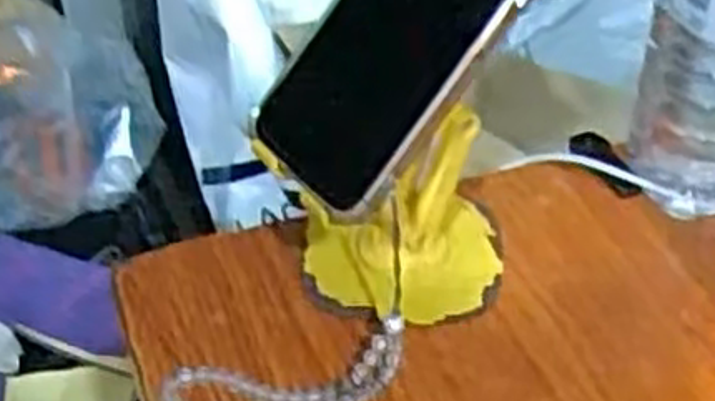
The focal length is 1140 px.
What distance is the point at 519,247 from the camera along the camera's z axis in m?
0.54

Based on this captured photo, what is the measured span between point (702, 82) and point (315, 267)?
19.6cm

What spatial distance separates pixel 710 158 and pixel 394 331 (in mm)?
186

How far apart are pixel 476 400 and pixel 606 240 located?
116 millimetres

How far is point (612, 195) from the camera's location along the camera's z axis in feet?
1.83

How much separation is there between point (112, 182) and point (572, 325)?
0.62m

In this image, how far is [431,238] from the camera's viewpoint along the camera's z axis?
1.703 ft

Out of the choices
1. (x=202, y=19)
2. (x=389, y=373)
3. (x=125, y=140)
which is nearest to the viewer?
(x=389, y=373)

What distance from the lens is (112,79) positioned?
3.586 ft

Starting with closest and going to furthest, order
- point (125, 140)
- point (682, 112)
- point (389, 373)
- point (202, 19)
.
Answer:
point (389, 373) < point (682, 112) < point (202, 19) < point (125, 140)

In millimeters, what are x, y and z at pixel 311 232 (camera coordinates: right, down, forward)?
(-21, 15, 535)

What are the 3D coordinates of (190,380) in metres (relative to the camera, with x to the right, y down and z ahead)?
(-0.067, 0.073, 0.467)

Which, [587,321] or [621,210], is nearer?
[587,321]

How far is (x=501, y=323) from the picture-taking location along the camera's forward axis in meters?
0.50

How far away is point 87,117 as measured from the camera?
106.9cm

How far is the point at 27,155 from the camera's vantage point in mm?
1094

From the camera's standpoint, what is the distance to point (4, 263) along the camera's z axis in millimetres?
1002

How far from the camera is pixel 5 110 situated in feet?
3.56

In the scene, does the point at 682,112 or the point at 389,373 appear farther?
the point at 682,112

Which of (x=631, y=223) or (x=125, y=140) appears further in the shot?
(x=125, y=140)

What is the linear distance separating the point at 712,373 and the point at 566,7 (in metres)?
0.72

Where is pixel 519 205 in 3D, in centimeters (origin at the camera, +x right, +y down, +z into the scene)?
(8.0, 0.2, 56.1)

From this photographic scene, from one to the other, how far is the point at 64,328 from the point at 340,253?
0.47 metres
